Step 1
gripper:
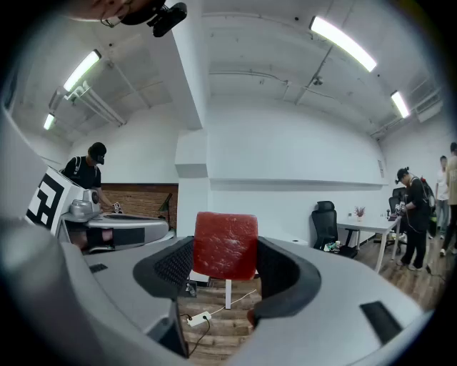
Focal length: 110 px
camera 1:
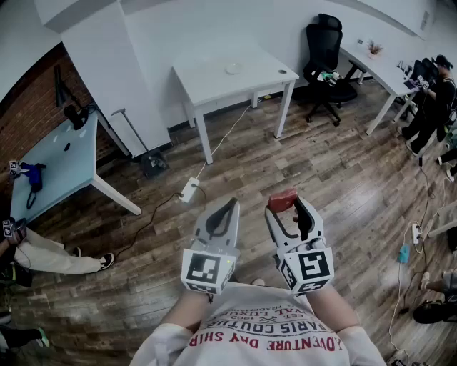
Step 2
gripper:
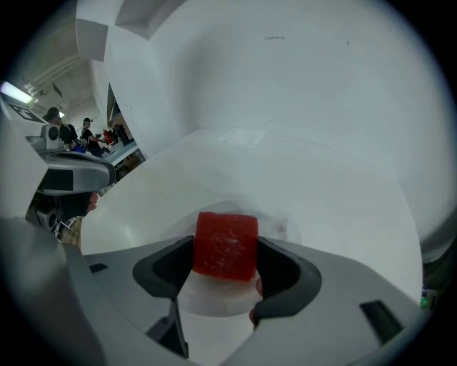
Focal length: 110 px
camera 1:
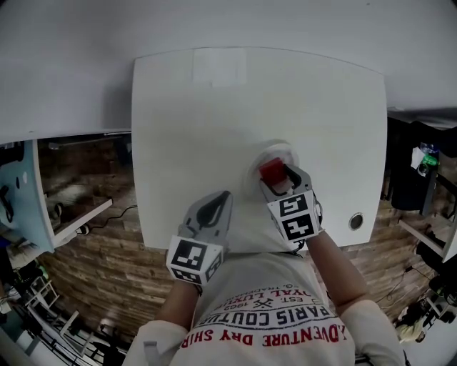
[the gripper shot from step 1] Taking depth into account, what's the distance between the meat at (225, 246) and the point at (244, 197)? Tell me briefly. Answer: ~1.40 metres
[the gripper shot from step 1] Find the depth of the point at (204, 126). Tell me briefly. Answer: I'd estimate 1.34 metres.
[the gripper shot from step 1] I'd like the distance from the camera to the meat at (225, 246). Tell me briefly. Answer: The meat at (225, 246) sits about 0.10 metres away.
